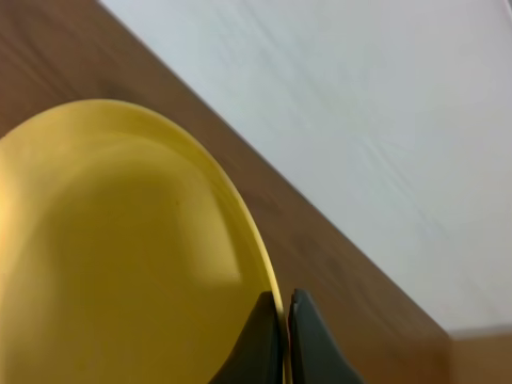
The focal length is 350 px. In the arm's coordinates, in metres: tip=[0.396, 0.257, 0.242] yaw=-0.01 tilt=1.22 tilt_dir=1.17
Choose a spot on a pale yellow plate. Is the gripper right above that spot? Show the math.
Pale yellow plate: pixel (97, 245)
Where the gripper would land: (211, 334)
Offset right in the image: about -0.030 m
Offset up in the image: about 0.034 m
Image right, in the arm's axes = (cos(yaw), sin(yaw)) = (cos(-0.01), sin(-0.01)) = (1.000, -0.010)
Image up, in the arm's axes = (-sin(yaw), cos(yaw)) = (0.010, 1.000)
Move = offset right * image right + offset up * image up = -0.030 * (1.000, -0.010) + 0.034 * (0.010, 1.000) = (-0.030, 0.034) m
Target = tip + move = (0.396, 0.257) + (-0.030, 0.034) = (0.366, 0.291) m
Distance to move = sqrt((-0.030)^2 + 0.034^2) = 0.045 m
Lined up (within 0.02 m)? 0.045 >= 0.02, so no
